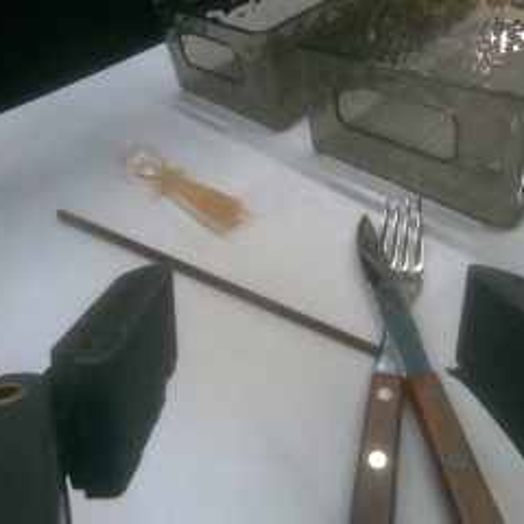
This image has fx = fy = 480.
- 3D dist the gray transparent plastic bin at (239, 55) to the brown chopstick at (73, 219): 166mm
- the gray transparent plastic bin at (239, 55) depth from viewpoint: 343mm
